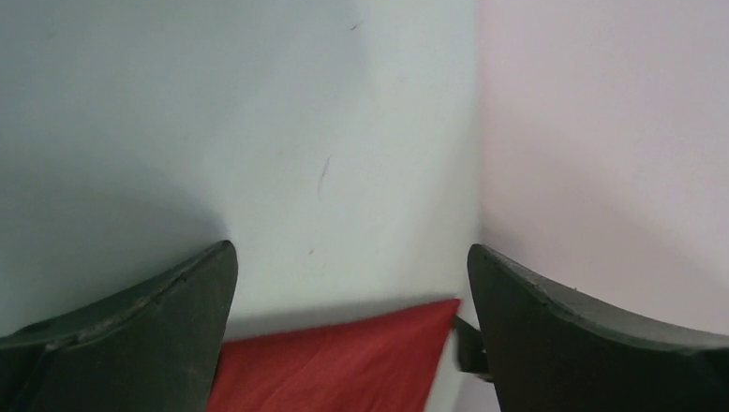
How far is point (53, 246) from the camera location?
95mm

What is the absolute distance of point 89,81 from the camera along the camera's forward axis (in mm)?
93

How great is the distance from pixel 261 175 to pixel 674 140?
1.288 feet

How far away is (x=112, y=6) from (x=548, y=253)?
0.638 meters

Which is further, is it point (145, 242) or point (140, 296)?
point (145, 242)

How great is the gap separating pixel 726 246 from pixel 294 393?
49.8cm

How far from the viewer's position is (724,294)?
517 millimetres

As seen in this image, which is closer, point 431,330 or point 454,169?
point 454,169

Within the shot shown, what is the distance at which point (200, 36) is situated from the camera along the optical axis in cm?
11.6

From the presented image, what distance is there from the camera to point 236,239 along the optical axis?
0.499 ft

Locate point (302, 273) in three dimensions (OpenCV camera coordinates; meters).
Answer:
(-0.031, 0.034, 0.201)

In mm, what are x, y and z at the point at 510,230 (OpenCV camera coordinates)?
(222, 38, 621)

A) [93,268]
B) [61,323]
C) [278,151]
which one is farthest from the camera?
[278,151]

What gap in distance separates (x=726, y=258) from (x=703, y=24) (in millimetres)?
308

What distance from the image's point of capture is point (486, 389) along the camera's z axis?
0.967 metres

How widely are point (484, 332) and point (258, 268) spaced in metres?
0.093

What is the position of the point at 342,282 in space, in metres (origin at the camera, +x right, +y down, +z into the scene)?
(-0.014, 0.046, 0.245)

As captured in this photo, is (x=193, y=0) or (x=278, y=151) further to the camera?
(x=278, y=151)

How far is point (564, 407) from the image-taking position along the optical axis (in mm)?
82

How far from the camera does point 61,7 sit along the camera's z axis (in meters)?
0.084

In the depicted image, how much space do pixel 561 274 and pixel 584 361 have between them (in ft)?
2.138

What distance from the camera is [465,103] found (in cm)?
38.5

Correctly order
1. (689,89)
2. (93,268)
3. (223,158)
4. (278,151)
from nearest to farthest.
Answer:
(93,268), (223,158), (278,151), (689,89)
